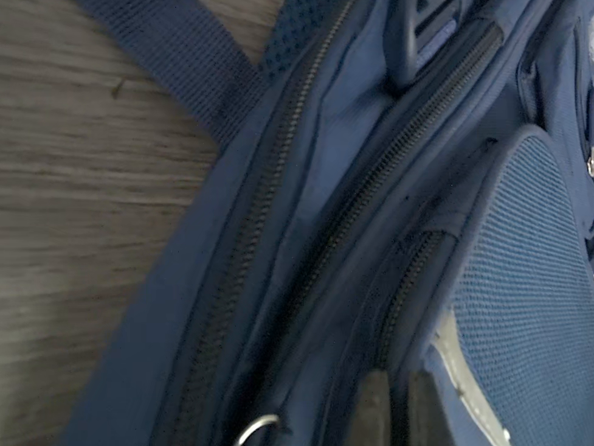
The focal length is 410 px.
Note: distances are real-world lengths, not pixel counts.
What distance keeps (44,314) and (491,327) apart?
5.01 inches

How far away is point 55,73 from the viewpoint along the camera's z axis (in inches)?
4.65

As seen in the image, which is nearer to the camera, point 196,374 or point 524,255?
point 196,374

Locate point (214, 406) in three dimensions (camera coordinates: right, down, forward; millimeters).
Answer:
(-16, 36, 98)

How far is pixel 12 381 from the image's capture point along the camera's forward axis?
13.0 cm

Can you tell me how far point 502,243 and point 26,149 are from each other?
0.439ft

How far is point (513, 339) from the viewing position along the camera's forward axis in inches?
5.28

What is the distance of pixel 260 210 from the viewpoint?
100 millimetres

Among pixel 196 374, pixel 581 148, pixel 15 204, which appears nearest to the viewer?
pixel 196 374

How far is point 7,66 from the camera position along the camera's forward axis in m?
0.11

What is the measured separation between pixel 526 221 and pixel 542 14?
0.244 ft

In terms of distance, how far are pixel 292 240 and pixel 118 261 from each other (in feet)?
0.20

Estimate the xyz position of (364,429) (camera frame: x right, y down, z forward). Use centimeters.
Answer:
(1.3, 3.5, 7.8)

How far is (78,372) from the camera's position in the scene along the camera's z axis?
5.41 inches

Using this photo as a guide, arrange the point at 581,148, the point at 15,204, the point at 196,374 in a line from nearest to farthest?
the point at 196,374, the point at 15,204, the point at 581,148

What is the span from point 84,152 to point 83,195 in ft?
0.04

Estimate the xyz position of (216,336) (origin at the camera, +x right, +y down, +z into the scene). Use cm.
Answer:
(-1.6, 2.3, 9.9)

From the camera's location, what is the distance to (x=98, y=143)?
0.13m

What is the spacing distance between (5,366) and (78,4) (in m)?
0.09

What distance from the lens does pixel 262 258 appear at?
99 mm

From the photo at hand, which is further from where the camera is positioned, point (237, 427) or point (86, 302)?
point (86, 302)

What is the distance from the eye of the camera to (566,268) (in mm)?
153

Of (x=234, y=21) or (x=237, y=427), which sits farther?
(x=234, y=21)
